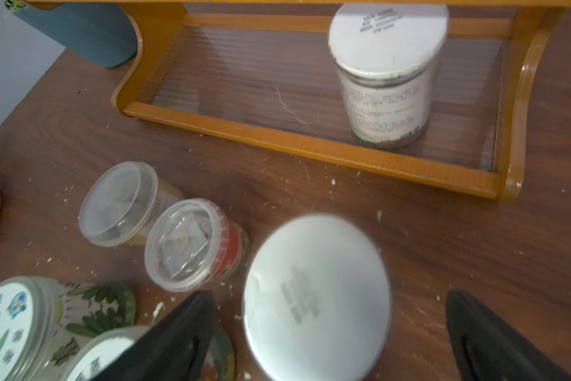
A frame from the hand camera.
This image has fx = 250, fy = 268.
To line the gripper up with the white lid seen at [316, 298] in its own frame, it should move 0.1 in left and 1.5 in down.
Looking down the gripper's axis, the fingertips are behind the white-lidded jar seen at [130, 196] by 5.7 in.
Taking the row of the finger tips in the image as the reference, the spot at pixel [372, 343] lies below it.
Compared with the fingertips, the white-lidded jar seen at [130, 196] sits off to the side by 7.4 in left.
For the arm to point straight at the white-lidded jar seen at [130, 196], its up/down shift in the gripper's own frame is 2.1 in down.
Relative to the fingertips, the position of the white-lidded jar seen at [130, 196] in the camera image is higher.
